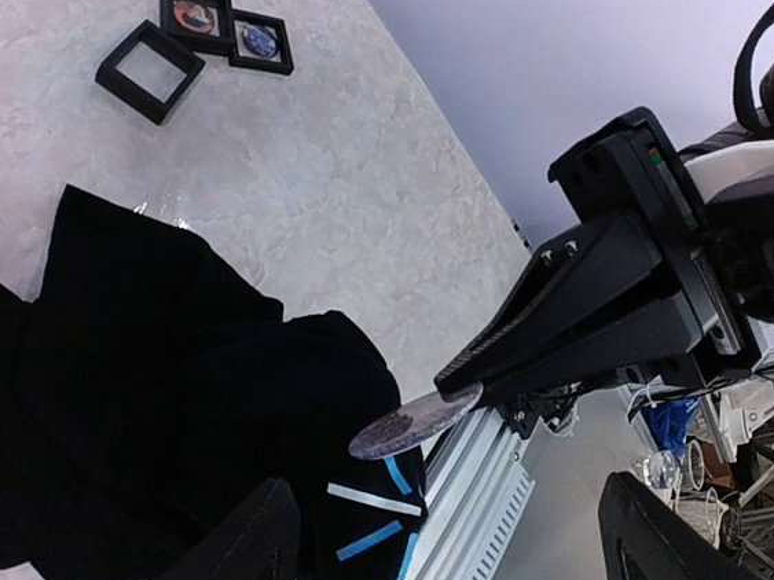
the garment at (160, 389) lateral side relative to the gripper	Left.
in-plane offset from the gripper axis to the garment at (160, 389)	0.169 m left; 0.092 m down.
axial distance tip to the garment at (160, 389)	0.131 m.
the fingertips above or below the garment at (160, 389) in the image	Below.
